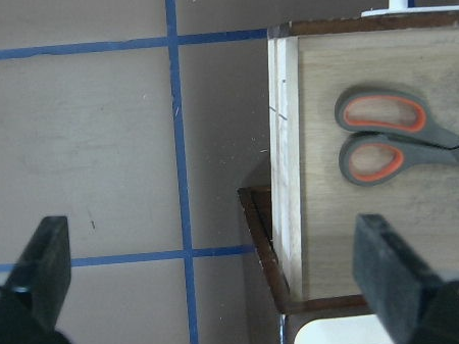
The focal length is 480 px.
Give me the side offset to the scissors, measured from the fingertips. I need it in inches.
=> right: 6.2 inches
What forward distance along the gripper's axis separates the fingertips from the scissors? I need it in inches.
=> 8.6 inches
